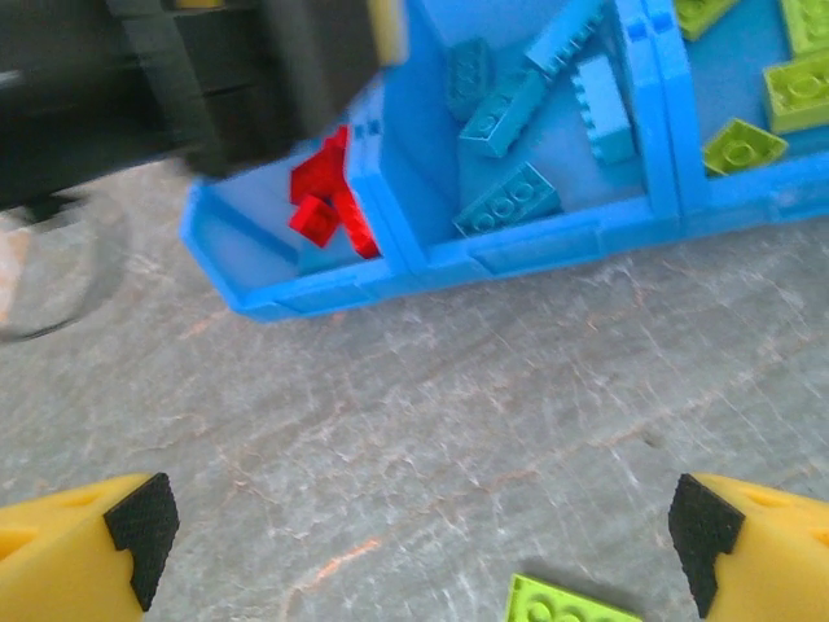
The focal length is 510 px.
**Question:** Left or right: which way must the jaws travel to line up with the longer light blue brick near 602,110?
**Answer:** right

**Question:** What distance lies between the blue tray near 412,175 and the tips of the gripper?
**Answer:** about 249 millimetres

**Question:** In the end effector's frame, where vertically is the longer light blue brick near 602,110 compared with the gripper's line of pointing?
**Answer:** up: 45 millimetres

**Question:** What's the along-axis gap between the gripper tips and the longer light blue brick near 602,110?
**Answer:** about 268 millimetres

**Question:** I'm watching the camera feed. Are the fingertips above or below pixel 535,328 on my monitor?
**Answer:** below

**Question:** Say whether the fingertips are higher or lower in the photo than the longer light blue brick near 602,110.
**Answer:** lower

